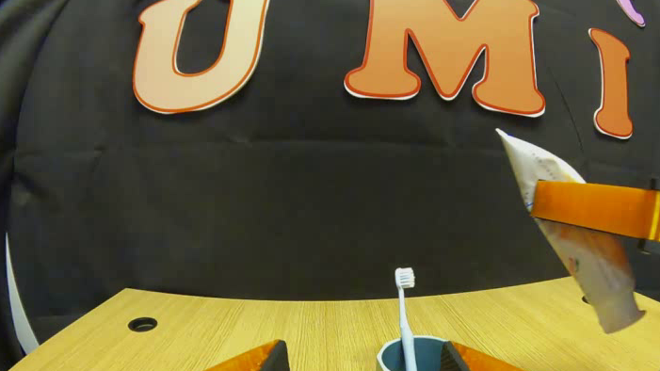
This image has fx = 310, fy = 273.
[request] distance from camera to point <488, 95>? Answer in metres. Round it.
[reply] 0.48 m
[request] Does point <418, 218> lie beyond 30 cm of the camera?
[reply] Yes
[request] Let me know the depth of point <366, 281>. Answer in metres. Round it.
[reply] 0.55 m
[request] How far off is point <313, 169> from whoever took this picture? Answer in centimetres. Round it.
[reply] 51 cm
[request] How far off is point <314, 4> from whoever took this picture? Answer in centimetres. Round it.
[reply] 45 cm
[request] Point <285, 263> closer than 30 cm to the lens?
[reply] No
